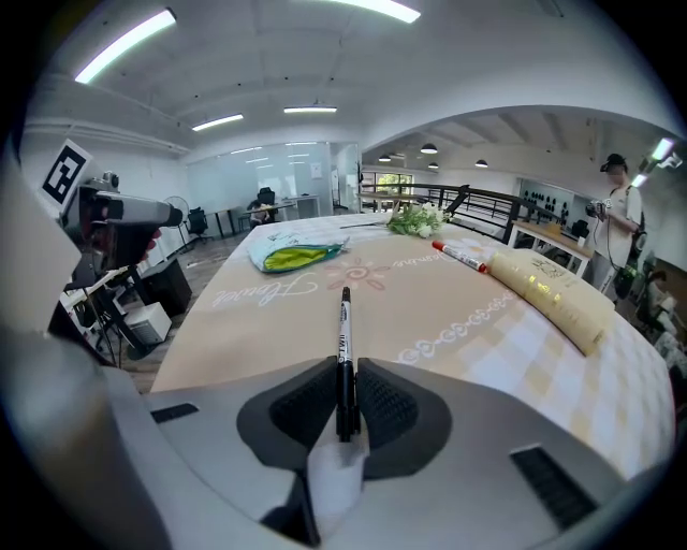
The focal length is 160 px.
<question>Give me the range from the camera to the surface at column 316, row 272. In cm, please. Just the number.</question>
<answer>27.3</answer>
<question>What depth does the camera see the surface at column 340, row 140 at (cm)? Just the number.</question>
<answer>423.1</answer>
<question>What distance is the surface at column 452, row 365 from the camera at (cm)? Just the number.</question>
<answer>11.6</answer>
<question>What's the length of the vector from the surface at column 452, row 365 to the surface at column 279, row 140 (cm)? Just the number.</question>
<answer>598.1</answer>
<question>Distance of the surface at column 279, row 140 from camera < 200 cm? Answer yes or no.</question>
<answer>No.</answer>
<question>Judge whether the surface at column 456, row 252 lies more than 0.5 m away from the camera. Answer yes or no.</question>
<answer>No.</answer>
